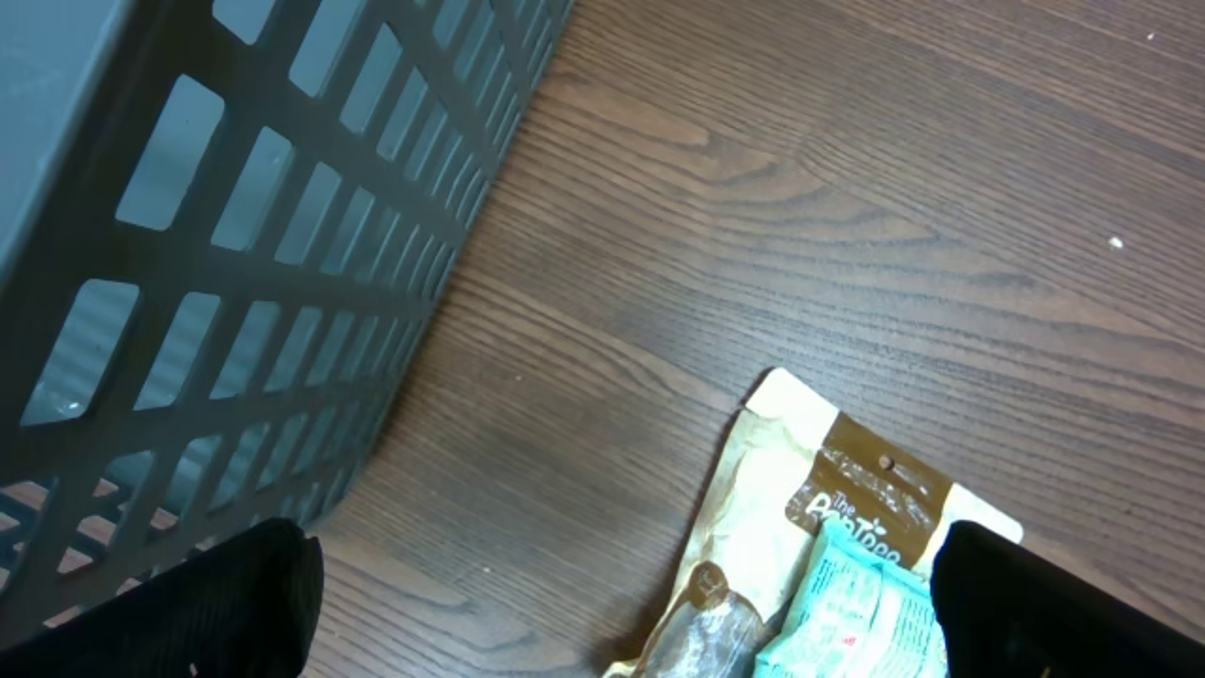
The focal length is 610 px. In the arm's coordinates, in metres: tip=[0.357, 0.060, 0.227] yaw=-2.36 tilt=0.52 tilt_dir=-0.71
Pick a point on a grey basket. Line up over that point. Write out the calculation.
Grey basket: at (228, 366)
Spot straight below the gripper: (623, 429)
Error right in the image ≈ -0.100 m
Error up in the image ≈ 0.030 m
Image right, in the arm's axes = (cos(yaw), sin(yaw)) = (cos(-2.36), sin(-2.36)) = (-0.710, -0.704)
Image up, in the arm's axes = (-sin(yaw), cos(yaw)) = (0.704, -0.710)
Move = error right · image right + error up · image up = -0.100 · (-0.710, -0.704) + 0.030 · (0.704, -0.710) = (0.092, 0.049) m
New position = tip + move = (0.357, 0.060) + (0.092, 0.049) = (0.449, 0.109) m
Length of the move = √(0.092² + 0.049²) = 0.104 m
Lined up before the move (within 0.02 m)? 0.104 ≥ 0.02, so no
